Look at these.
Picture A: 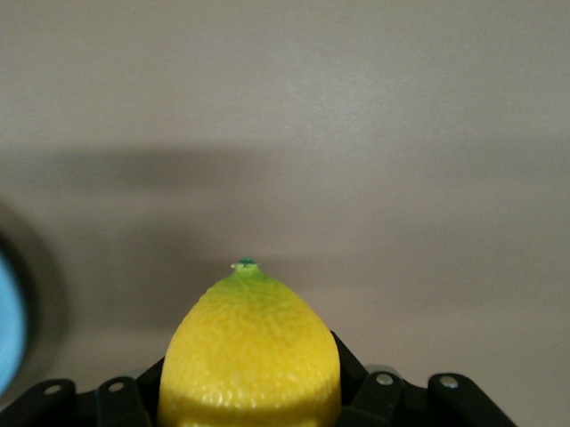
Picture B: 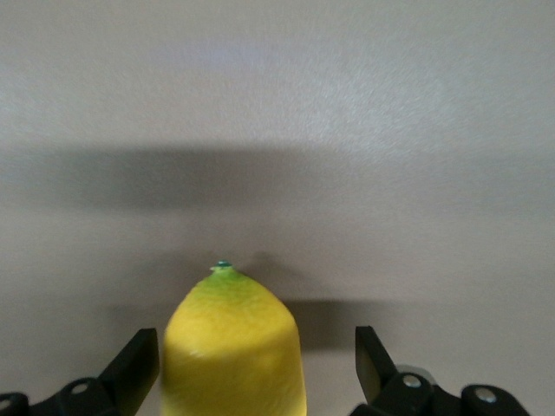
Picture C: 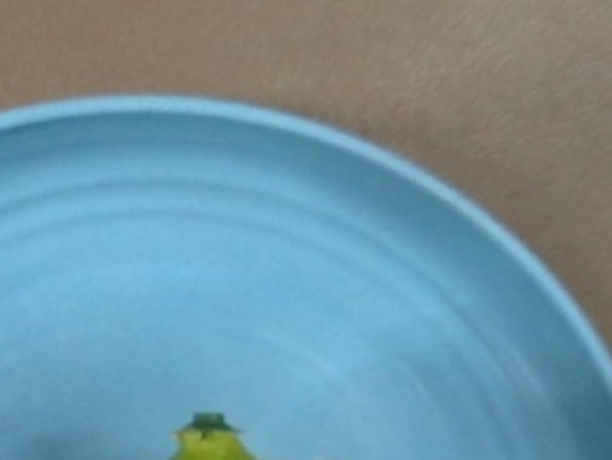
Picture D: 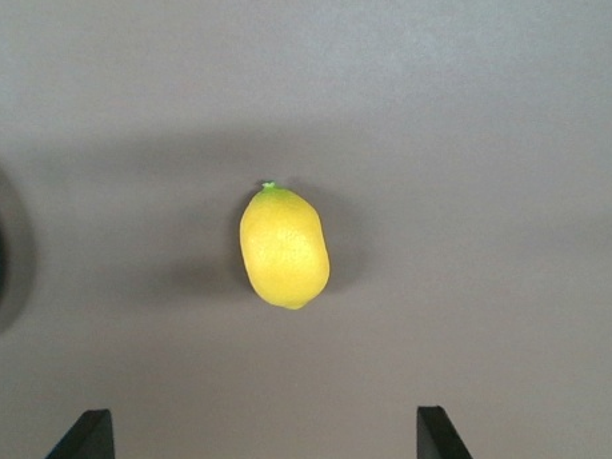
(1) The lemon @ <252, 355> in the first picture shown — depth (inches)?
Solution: It's roughly 3.6 inches from the lens.
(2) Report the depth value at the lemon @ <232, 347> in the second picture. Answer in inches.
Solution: The camera is 4.7 inches from the lemon @ <232, 347> in the second picture.
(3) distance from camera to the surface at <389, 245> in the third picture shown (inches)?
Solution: Roughly 6.5 inches.
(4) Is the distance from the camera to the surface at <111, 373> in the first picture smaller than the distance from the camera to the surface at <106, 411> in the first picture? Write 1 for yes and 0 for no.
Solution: 0
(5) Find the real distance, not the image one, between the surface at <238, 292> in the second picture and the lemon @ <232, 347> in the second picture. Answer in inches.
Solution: They're about 0.9 inches apart.
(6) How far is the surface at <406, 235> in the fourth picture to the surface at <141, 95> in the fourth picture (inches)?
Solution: They're about 8.7 inches apart.
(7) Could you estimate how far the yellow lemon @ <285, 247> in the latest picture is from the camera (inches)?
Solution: Looks like 13.4 inches.
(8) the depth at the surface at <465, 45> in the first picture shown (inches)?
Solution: It's about 9.8 inches away.
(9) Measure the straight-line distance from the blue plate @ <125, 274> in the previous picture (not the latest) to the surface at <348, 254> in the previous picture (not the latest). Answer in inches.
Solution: Estimated: 1.6 inches.
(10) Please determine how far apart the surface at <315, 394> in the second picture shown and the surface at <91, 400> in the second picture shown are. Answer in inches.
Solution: That's roughly 4.6 inches.
